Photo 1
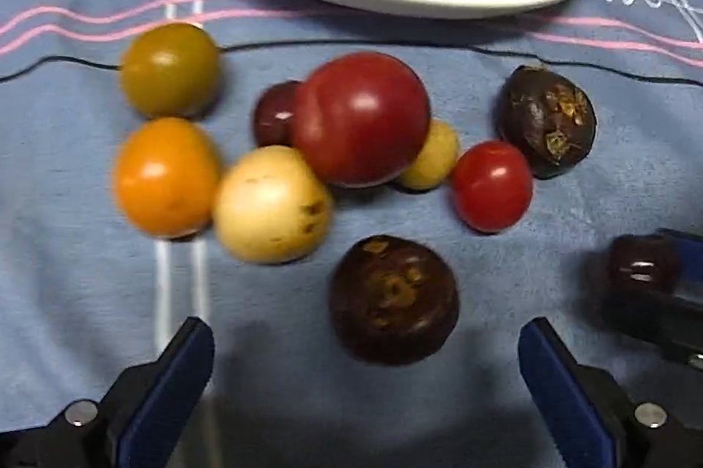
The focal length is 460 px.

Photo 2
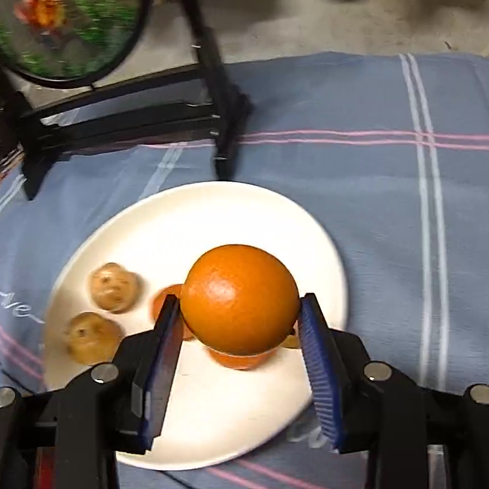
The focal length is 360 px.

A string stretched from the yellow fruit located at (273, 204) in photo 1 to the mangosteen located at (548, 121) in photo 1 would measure 0.105 m.
